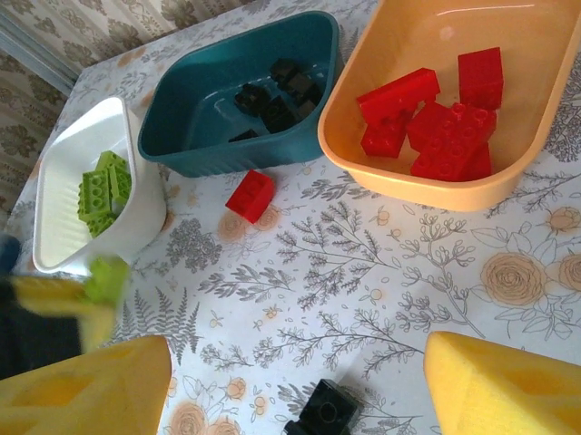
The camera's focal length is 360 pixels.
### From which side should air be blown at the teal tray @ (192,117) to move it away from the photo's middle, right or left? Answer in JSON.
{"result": "right"}

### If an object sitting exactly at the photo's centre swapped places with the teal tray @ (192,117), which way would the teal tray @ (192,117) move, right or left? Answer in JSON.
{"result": "right"}

